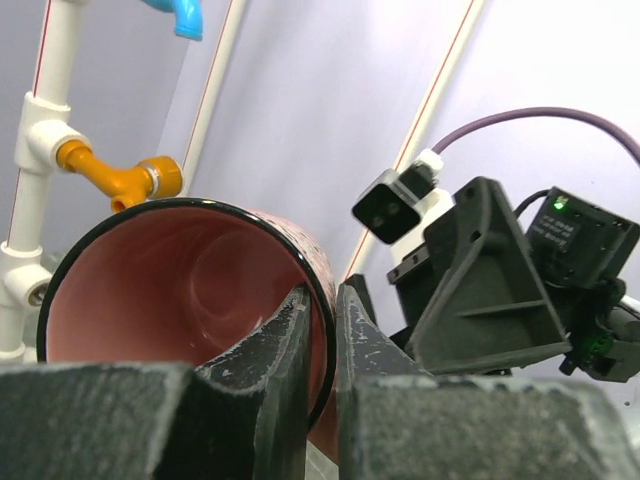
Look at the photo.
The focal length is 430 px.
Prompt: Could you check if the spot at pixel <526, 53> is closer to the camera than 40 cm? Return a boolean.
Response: False

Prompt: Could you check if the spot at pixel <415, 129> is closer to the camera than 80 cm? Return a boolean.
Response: True

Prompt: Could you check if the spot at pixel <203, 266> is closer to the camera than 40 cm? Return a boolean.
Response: True

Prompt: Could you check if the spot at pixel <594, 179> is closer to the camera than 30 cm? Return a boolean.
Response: False

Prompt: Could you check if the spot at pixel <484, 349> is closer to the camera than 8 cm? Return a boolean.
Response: False

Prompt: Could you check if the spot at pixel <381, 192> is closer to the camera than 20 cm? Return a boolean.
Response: False

